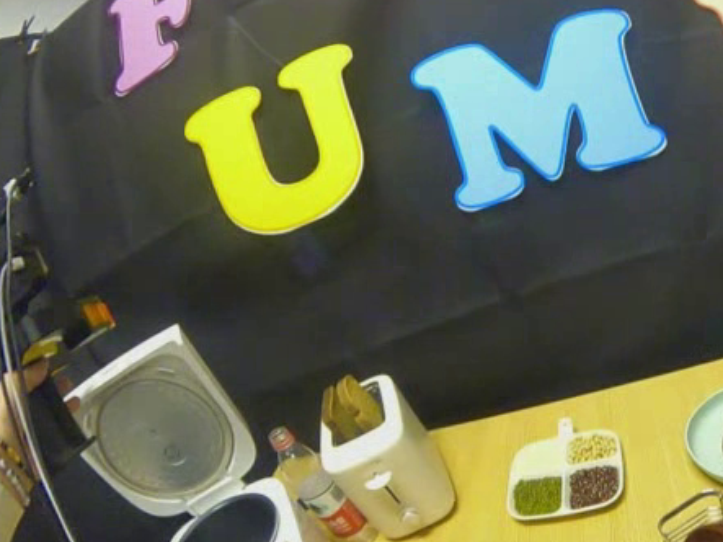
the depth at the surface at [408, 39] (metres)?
0.77
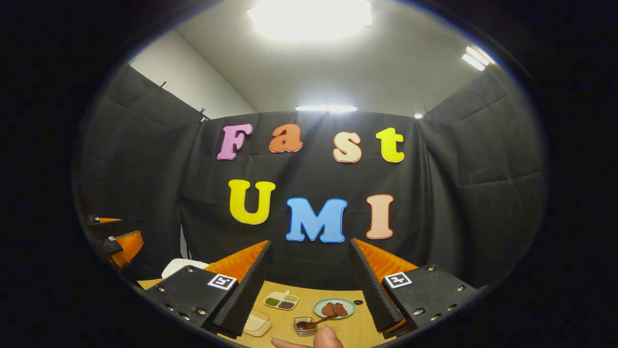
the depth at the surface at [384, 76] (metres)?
1.67
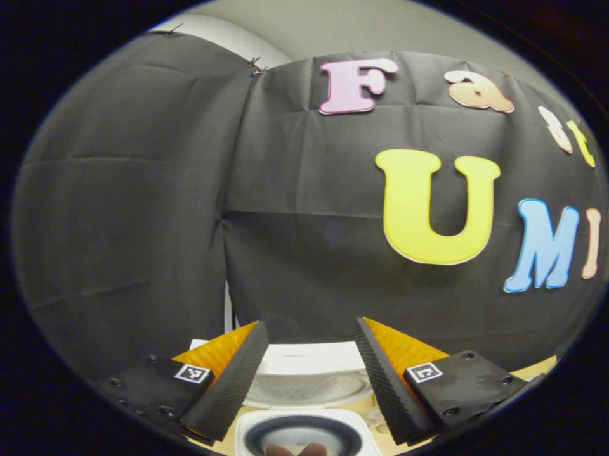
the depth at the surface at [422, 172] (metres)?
0.45
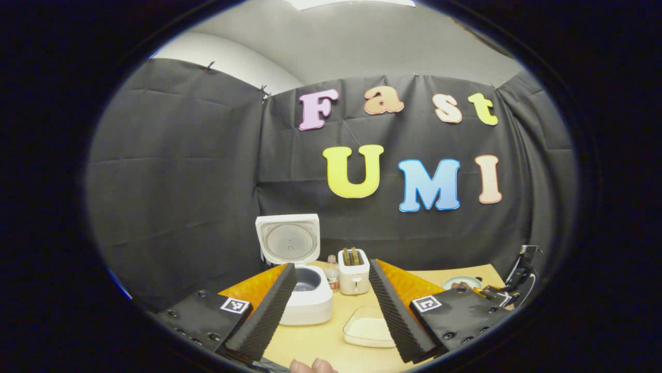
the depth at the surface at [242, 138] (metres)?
1.02
